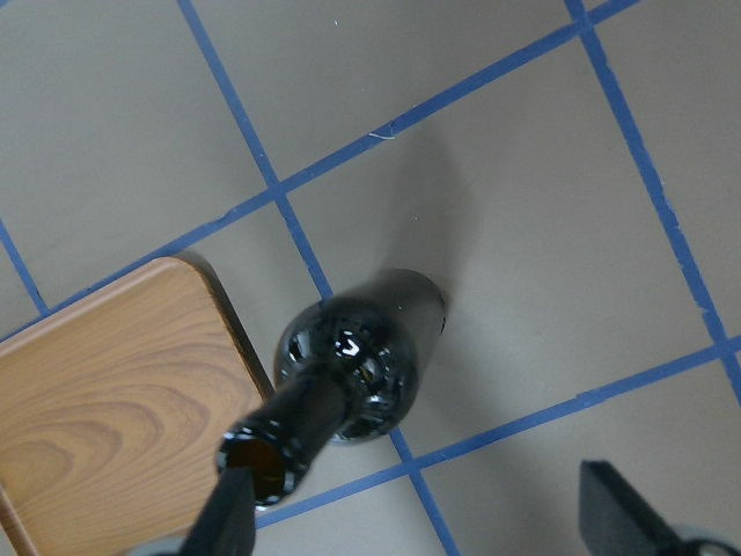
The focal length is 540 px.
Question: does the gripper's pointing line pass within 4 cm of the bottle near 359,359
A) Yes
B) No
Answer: A

